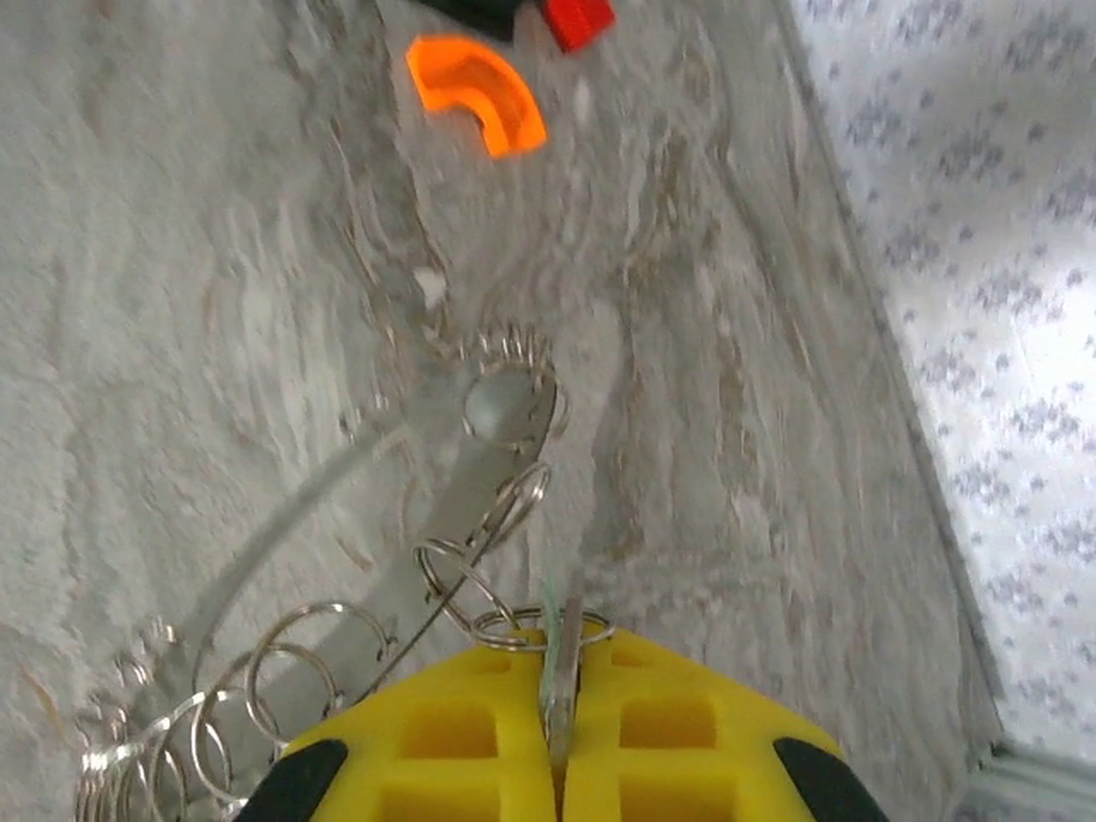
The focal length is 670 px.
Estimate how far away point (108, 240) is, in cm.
28.6
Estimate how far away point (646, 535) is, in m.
0.44
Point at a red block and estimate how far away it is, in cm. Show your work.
Location: (572, 33)
Opposite edges: (550, 25), (610, 25)
Span in the image = 610 − 550 = 60 px
Real span ≈ 3.8 cm
Distance from the camera = focal length × real span ÷ span in the image = 670 × 3.8 ÷ 60 = 42.4 cm
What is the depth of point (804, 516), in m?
0.53
